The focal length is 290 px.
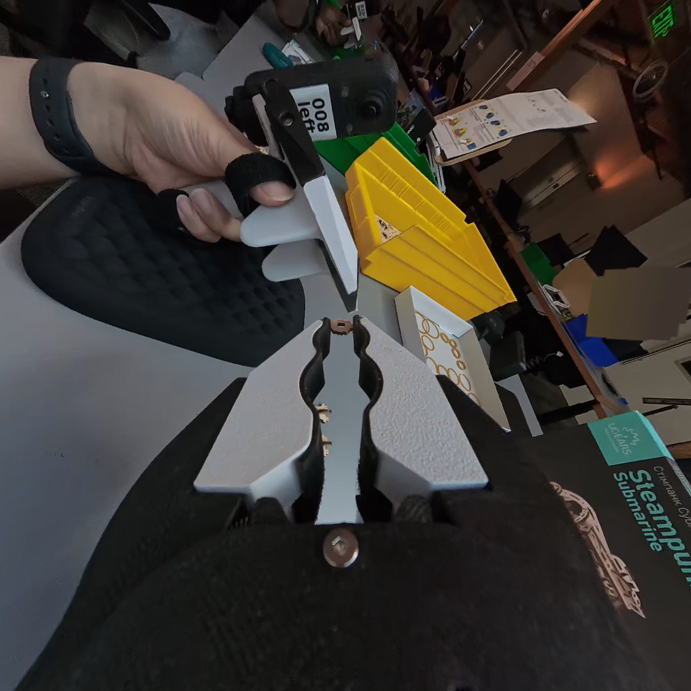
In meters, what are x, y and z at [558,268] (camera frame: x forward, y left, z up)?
(3.650, -2.680, 0.972)

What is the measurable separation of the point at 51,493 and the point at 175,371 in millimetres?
81

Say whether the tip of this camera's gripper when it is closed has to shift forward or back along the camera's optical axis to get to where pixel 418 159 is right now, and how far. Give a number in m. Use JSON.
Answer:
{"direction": "forward", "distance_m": 0.568}

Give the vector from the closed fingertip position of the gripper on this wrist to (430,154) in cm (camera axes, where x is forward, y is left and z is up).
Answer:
(99.5, -33.7, 74.2)

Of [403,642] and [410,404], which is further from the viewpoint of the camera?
[410,404]

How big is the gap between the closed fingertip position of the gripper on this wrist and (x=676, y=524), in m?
0.308

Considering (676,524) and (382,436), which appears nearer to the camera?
(382,436)

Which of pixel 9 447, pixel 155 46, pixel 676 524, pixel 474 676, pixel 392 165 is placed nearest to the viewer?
pixel 474 676

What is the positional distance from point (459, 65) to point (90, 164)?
4879 mm

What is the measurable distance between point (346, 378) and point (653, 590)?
291 millimetres

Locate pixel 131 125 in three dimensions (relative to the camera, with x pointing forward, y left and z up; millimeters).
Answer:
(178, 131, 135)

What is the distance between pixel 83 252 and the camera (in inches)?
6.80

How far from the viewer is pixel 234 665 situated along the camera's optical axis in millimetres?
38

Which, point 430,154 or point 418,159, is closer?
point 418,159

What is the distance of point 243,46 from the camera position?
1.830 feet

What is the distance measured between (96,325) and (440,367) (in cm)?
39.2

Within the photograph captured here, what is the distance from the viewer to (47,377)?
15.1cm

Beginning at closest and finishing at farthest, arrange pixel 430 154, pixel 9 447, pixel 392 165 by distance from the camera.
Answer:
pixel 9 447 → pixel 392 165 → pixel 430 154

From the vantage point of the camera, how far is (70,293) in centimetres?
16.5

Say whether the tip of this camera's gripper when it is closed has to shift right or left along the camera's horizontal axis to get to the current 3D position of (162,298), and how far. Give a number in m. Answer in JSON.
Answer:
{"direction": "left", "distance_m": 0.118}

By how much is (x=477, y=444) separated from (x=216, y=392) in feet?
0.589

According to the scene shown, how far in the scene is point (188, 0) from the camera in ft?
2.312

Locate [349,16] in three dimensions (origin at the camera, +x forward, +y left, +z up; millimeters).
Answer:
(897, -12, 1018)

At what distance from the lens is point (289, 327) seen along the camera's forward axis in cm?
25.2

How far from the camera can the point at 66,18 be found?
1.979 feet

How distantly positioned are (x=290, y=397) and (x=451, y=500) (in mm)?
50

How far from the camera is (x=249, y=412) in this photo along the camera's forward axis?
0.269ft
